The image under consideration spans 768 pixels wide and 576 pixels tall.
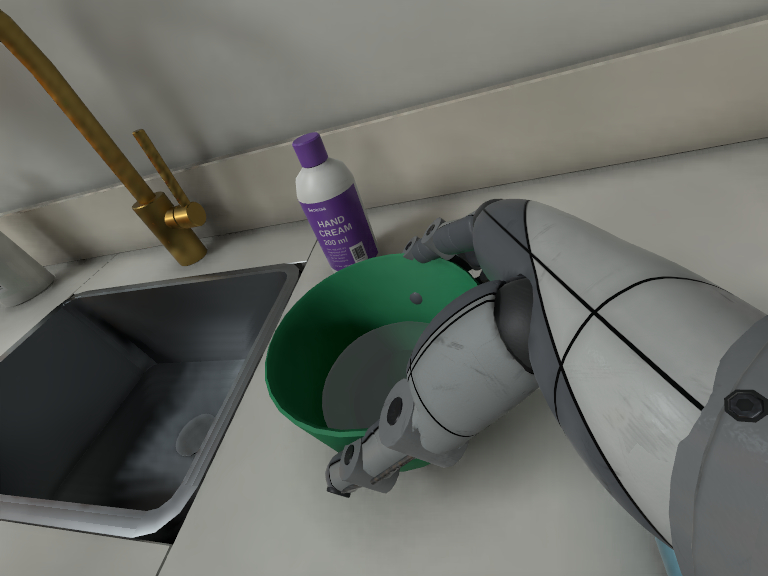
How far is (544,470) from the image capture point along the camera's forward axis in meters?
0.175

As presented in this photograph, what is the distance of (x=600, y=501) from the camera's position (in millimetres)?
160

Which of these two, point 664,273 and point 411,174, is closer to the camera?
point 664,273

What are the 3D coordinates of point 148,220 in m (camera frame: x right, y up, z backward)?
(-0.282, 0.081, -0.409)

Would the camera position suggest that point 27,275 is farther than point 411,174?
Yes

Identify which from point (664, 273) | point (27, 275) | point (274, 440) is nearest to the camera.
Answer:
point (664, 273)

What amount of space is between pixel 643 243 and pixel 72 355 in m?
0.678

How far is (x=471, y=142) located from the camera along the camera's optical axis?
14.14 inches

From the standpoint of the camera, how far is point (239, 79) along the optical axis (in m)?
0.366

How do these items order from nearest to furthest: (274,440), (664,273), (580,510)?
(664,273), (580,510), (274,440)

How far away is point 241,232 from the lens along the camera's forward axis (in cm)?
48.8

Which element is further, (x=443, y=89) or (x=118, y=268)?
(x=118, y=268)

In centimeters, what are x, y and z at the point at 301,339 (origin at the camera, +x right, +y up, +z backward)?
(-4.9, -3.1, -20.5)

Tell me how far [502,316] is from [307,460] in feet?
0.594

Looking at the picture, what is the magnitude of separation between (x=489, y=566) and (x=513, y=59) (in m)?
0.384

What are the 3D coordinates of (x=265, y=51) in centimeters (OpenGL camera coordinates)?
(-11.9, 23.8, -34.4)

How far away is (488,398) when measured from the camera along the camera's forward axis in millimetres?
87

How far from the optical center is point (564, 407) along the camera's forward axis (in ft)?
0.209

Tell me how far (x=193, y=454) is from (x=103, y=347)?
0.234m

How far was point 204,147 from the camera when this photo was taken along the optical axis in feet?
1.397

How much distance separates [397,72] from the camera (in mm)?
340

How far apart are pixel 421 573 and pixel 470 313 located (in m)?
0.144

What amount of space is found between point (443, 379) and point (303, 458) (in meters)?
0.164
